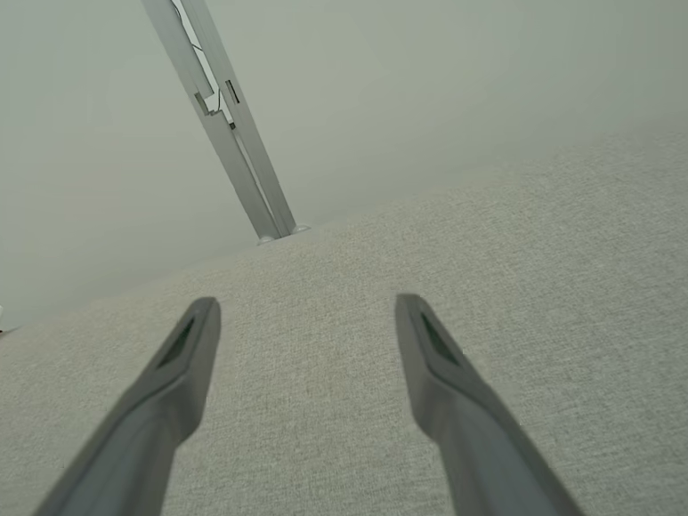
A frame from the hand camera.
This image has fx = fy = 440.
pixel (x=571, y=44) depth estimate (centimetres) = 67.0
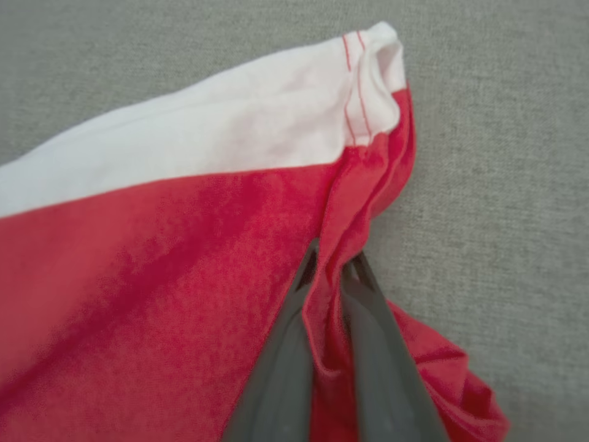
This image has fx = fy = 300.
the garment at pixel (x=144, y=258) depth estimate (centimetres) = 9.7
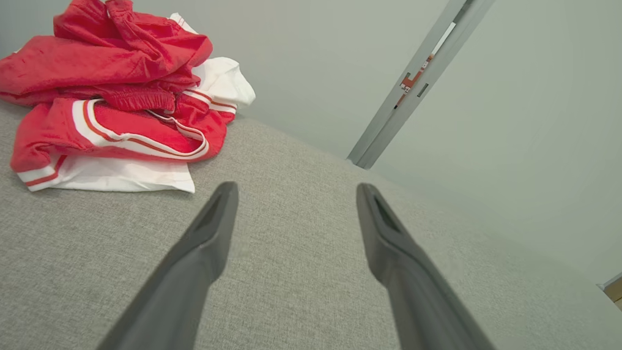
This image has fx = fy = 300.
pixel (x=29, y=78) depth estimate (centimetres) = 23.7
